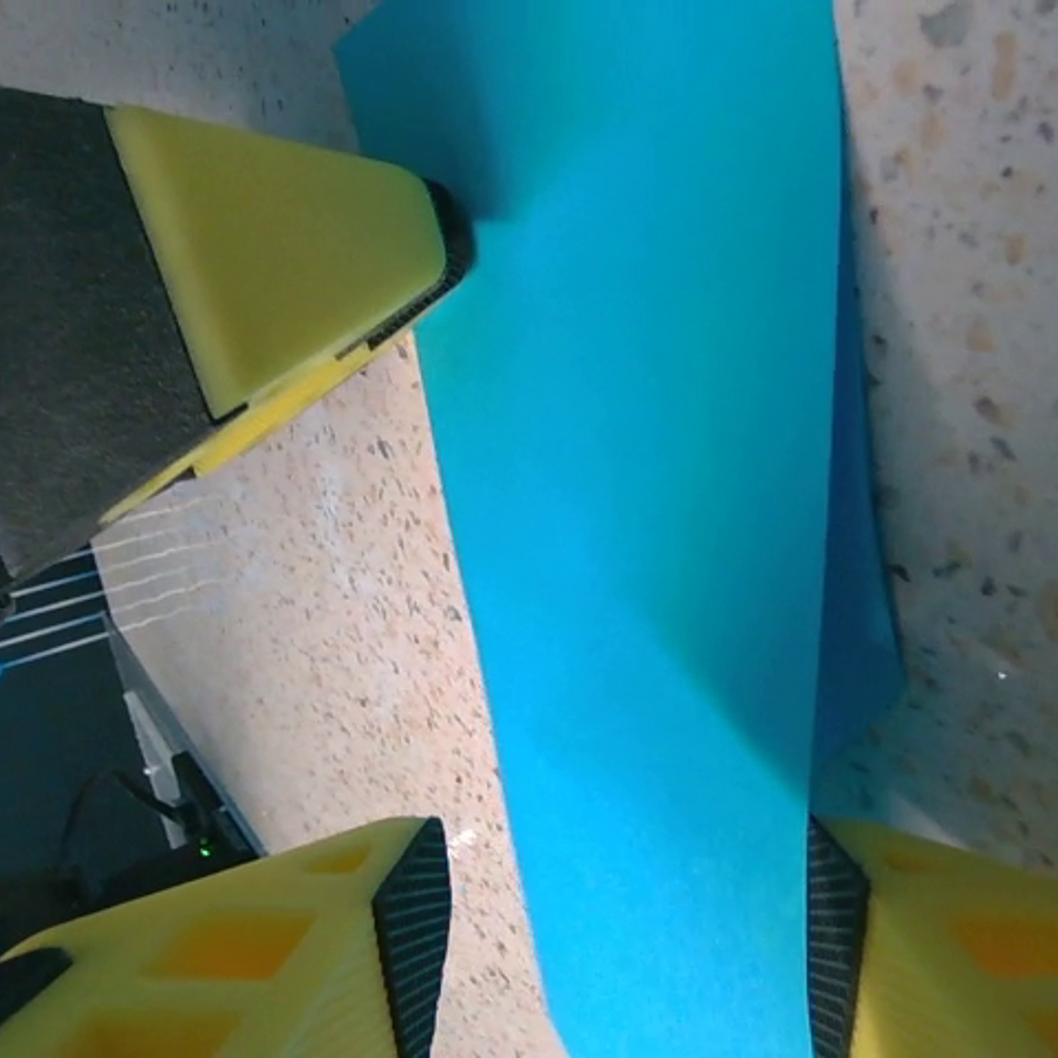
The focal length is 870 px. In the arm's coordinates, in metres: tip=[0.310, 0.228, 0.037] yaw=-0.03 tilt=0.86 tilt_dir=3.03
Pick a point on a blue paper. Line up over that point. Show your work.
Blue paper: at (631, 358)
Where the gripper would land: (796, 745)
Gap right in the picture: about -0.031 m
Gap up in the picture: about 0.045 m
Picture right, in the arm's axes = (cos(yaw), sin(yaw)) = (cos(-0.03), sin(-0.03)) = (1.000, -0.030)
Picture up, in the arm's axes = (-sin(yaw), cos(yaw)) = (0.030, 1.000)
Move = gap right * picture right + gap up * picture up = -0.031 * (1.000, -0.030) + 0.045 * (0.030, 1.000) = (-0.030, 0.046) m
Goal = tip + move = (0.310, 0.228) + (-0.030, 0.046) = (0.280, 0.274) m
Distance to move = sqrt((-0.030)^2 + 0.046^2) = 0.055 m
Lined up to begin with (within 0.02 m)? 0.055 >= 0.02, so no
